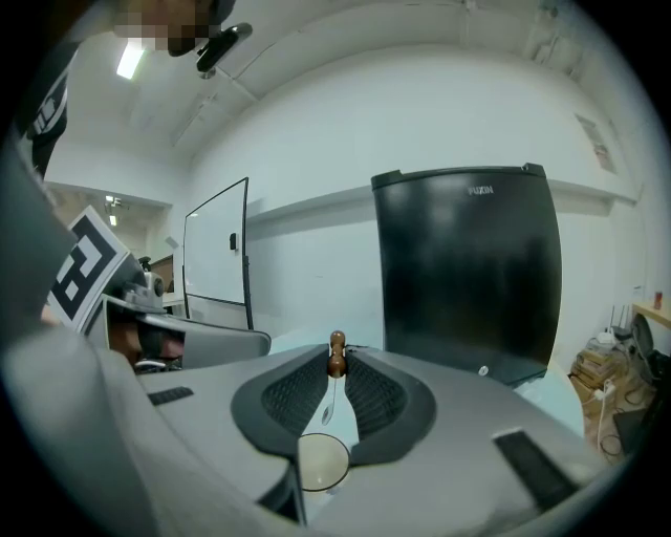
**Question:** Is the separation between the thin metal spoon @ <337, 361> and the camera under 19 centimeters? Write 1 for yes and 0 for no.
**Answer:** 1

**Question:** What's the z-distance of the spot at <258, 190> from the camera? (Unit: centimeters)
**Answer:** 112.9 centimeters

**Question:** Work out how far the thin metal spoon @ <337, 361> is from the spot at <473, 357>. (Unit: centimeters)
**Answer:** 31.1 centimeters

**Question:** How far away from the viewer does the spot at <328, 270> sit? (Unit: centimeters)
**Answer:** 105.2 centimeters

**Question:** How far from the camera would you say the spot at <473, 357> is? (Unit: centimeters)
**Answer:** 22.2 centimeters

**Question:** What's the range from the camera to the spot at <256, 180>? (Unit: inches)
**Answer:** 45.1 inches

